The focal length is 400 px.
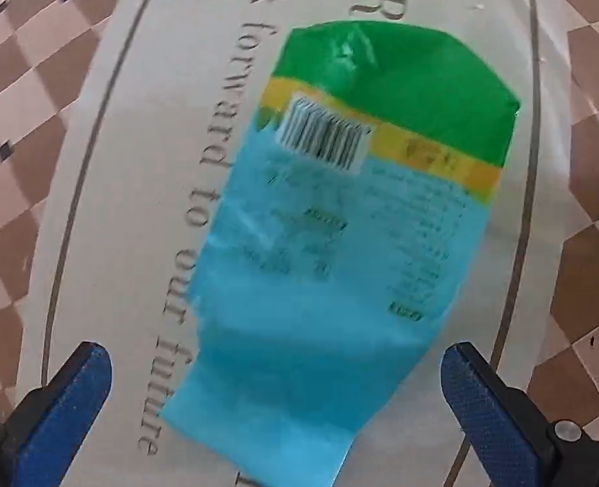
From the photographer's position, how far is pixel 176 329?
174 millimetres

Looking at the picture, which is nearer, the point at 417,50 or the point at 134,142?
the point at 417,50

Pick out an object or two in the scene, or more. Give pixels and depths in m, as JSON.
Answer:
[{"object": "flat blue-and-green wrapper", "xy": [336, 228], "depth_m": 0.129}]

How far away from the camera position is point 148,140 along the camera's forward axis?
0.595 ft

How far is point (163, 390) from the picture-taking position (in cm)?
17.4

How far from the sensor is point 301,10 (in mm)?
177

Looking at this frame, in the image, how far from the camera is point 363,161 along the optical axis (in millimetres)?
123

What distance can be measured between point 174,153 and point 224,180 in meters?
0.029

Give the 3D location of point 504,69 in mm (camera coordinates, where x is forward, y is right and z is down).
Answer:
(162, 100, -81)

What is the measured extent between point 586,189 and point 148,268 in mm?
211

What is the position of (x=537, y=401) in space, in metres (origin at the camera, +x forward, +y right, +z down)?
(0.152, 0.110, 0.073)

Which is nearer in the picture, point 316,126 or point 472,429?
point 472,429

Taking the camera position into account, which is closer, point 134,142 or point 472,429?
point 472,429

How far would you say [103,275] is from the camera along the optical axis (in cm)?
18.0

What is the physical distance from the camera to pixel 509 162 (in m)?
0.161

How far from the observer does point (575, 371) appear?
0.151 meters

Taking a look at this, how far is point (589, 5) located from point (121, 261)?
293 mm

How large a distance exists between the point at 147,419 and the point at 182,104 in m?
0.155
